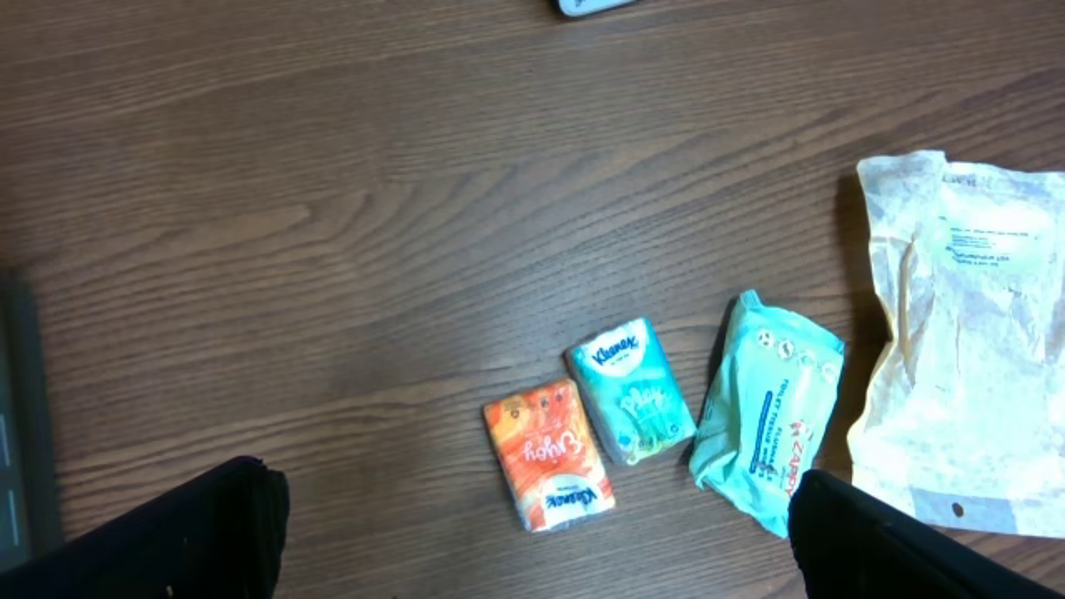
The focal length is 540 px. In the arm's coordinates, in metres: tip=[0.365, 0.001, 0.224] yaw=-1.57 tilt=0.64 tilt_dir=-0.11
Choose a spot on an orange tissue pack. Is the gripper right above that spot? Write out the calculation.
Orange tissue pack: pixel (538, 423)
Spot straight below the gripper: (502, 428)
Gap right in the picture ≈ 0.019 m
Gap up in the picture ≈ 0.002 m
Picture right, in the arm's axes = (cos(yaw), sin(yaw)) = (cos(-1.57), sin(-1.57)) = (0.001, -1.000)
Picture up, in the arm's axes = (-sin(yaw), cos(yaw)) = (1.000, 0.001)
Move = gap right × picture right + gap up × picture up = 0.019 × (0.001, -1.000) + 0.002 × (1.000, 0.001) = (0.002, -0.019) m
Goal = tip + move = (0.365, 0.001) + (0.002, -0.019) = (0.367, -0.018) m
Length of the move = √(0.002² + (-0.019)²) = 0.019 m
Lined up (within 0.02 m)? 0.019 < 0.02, so yes
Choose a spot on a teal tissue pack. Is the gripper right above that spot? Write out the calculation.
Teal tissue pack: pixel (619, 365)
Spot straight below the gripper: (502, 428)
Gap right in the picture ≈ 0.064 m
Gap up in the picture ≈ 0.035 m
Picture right, in the arm's axes = (cos(yaw), sin(yaw)) = (cos(-1.57), sin(-1.57)) = (0.001, -1.000)
Picture up, in the arm's axes = (-sin(yaw), cos(yaw)) = (1.000, 0.001)
Move = gap right × picture right + gap up × picture up = 0.064 × (0.001, -1.000) + 0.035 × (1.000, 0.001) = (0.035, -0.064) m
Goal = tip + move = (0.365, 0.001) + (0.035, -0.064) = (0.400, -0.063) m
Length of the move = √(0.035² + (-0.064)²) = 0.073 m
Lined up (within 0.02 m)? 0.073 ≥ 0.02, so no
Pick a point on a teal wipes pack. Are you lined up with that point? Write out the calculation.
Teal wipes pack: pixel (774, 390)
Spot straight below the gripper: (502, 428)
Gap right in the picture ≈ 0.158 m
Gap up in the picture ≈ 0.022 m
Picture right, in the arm's axes = (cos(yaw), sin(yaw)) = (cos(-1.57), sin(-1.57)) = (0.001, -1.000)
Picture up, in the arm's axes = (-sin(yaw), cos(yaw)) = (1.000, 0.001)
Move = gap right × picture right + gap up × picture up = 0.158 × (0.001, -1.000) + 0.022 × (1.000, 0.001) = (0.022, -0.158) m
Goal = tip + move = (0.365, 0.001) + (0.022, -0.158) = (0.387, -0.157) m
Length of the move = √(0.022² + (-0.158)²) = 0.160 m
Lined up (within 0.02 m)? 0.160 ≥ 0.02, so no
